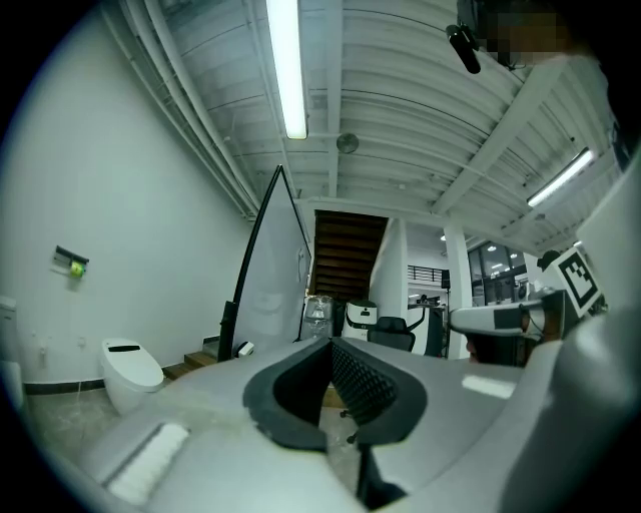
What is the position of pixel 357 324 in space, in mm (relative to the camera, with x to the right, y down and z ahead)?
(569, 1099, 2343)

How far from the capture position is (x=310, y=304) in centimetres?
257.4

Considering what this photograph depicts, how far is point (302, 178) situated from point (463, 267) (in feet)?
8.551

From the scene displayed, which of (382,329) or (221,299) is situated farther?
(221,299)

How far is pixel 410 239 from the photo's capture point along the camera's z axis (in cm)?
313.4

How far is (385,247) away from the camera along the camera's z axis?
272.1cm

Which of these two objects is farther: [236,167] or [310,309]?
[310,309]

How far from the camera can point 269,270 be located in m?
0.621

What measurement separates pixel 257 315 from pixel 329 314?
2.148m

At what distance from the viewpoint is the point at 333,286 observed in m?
3.405

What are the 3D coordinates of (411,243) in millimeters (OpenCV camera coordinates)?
(2104, -326, 3288)

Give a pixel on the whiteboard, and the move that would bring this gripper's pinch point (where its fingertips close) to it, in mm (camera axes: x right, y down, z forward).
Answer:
[268, 271], offset (-232, 3, 501)

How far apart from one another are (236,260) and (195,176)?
5.046 feet

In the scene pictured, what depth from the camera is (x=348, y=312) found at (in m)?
2.500

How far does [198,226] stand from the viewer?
161.8 centimetres

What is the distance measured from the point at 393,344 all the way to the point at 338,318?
4.876 feet

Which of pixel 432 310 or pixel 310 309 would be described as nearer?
pixel 432 310

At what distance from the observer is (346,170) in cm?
177.4
